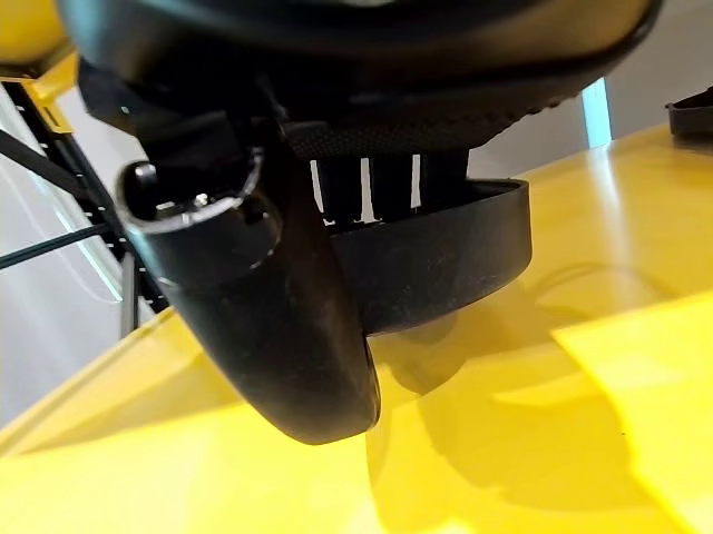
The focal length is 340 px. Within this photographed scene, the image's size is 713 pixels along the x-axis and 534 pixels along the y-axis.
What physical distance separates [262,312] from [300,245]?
0.58 inches

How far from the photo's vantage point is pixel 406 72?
4.7 centimetres

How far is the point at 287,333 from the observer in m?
0.068

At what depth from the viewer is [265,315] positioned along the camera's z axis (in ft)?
0.214

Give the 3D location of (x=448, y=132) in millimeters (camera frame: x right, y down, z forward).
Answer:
(18, -29, 67)

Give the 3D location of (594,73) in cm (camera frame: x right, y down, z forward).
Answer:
(3.8, -3.3, 5.3)

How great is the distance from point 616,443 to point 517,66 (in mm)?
140

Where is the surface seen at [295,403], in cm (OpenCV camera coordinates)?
(-1.4, 2.9, 7.8)

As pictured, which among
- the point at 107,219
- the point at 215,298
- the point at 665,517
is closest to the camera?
the point at 215,298

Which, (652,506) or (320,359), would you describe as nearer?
(320,359)

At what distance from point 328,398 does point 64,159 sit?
901mm

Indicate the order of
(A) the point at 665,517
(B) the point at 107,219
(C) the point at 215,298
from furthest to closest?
(B) the point at 107,219 → (A) the point at 665,517 → (C) the point at 215,298

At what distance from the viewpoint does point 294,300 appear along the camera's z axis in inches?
2.60

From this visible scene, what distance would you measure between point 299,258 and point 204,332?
0.024 metres

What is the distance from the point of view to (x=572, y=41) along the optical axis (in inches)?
1.82

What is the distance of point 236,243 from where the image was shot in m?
0.057

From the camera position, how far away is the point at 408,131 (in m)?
0.065

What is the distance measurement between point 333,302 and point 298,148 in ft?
0.109

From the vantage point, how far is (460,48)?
44 millimetres

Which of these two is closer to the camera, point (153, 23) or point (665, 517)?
point (153, 23)

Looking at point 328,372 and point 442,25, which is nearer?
point 442,25

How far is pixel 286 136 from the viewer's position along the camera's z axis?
2.43 inches

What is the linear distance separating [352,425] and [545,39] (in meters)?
0.086
